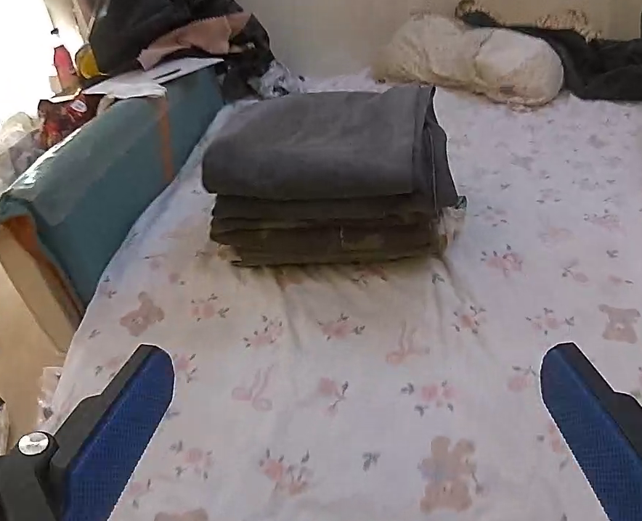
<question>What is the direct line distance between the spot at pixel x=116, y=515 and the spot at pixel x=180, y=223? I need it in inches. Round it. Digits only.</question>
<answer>19</answer>
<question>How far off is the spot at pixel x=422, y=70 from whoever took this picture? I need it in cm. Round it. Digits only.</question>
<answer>117</answer>
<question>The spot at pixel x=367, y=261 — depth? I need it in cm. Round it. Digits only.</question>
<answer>59</answer>
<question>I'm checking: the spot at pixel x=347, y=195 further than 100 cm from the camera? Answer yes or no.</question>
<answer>no</answer>
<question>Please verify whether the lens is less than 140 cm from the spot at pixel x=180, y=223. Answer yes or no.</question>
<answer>yes</answer>
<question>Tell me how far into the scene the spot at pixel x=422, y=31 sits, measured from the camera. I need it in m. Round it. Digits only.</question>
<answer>1.24</answer>
